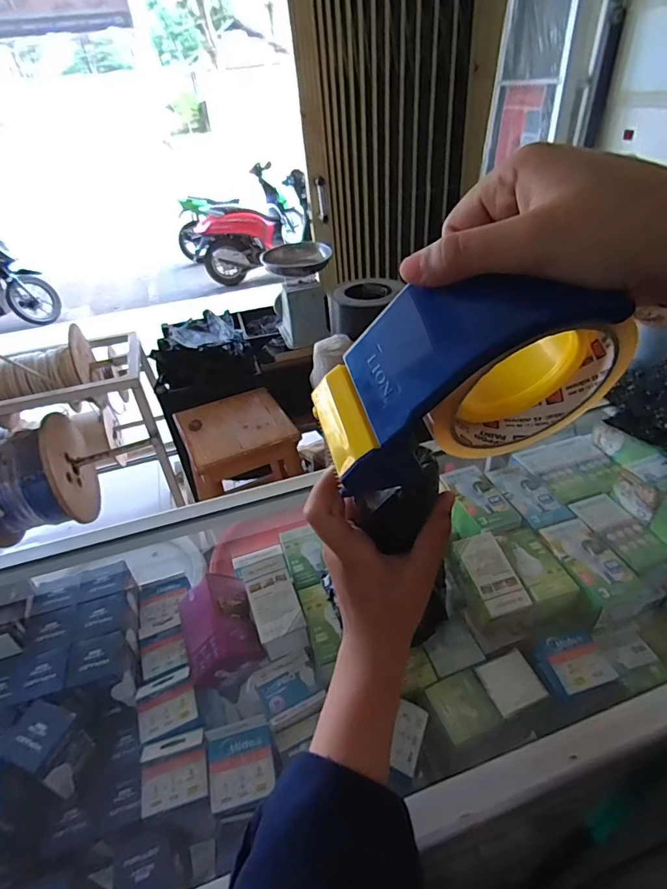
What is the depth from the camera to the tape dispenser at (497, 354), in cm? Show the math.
Edge pixels: (313, 409), (634, 310)
Real span parallel to the image plane ≈ 16.7 cm
Span in the image = √((634 − 313)² + (409 − 310)²) = 336 px
Focal length ≈ 460 px
Depth = focal length × real span / span in the image = 460 × 16.7 / 336 = 22.9 cm
